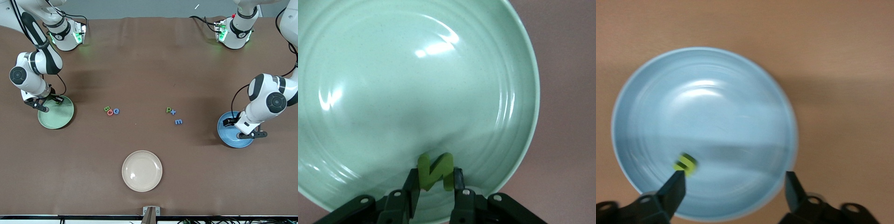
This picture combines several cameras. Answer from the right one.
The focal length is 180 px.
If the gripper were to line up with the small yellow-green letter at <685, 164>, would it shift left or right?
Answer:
left
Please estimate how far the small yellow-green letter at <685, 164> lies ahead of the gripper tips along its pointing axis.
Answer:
roughly 57 mm
